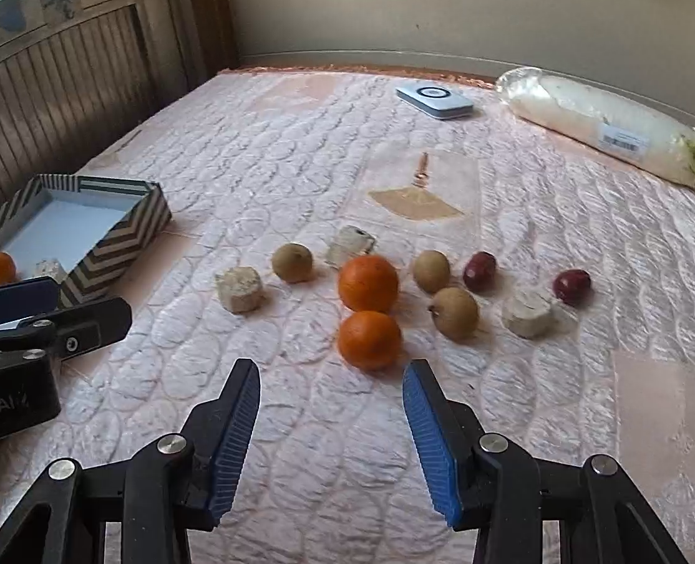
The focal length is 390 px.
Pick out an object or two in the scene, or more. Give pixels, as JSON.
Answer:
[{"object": "quilted bedspread", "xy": [634, 454]}]

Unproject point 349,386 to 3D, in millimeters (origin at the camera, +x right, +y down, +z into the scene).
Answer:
(1, 53, 190)

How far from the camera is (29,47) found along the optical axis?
1.099 ft

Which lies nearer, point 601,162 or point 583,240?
point 583,240

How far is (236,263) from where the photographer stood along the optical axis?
25.4 cm

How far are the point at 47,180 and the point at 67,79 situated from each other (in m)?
0.25

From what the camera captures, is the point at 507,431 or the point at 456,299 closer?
the point at 507,431

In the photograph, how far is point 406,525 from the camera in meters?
0.14

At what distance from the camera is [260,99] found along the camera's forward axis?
0.48 metres

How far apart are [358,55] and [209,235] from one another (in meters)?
0.62

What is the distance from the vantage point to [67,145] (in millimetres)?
468

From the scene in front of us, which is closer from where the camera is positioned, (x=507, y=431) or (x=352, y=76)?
(x=507, y=431)

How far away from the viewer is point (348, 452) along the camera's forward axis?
165 mm

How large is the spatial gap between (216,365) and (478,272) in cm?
16.0

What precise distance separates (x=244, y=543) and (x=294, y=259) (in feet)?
0.52

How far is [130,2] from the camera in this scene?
0.47 meters

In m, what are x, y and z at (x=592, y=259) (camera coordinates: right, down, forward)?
(0.179, -0.015, 0.240)

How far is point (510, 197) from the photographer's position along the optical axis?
293 mm
